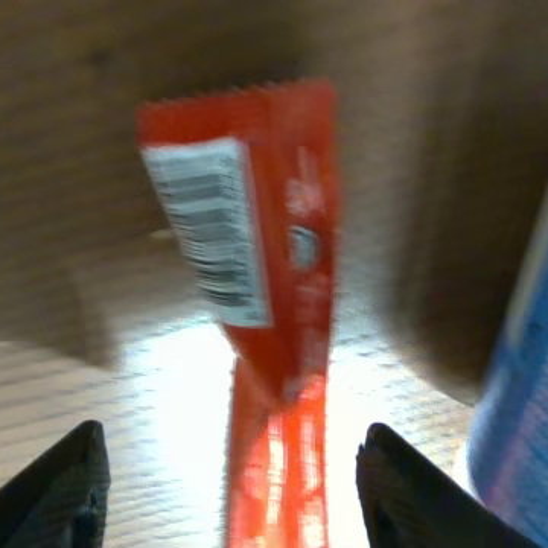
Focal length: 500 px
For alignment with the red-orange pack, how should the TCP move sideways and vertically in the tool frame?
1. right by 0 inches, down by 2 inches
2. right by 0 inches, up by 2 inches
2
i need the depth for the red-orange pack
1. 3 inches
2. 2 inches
1
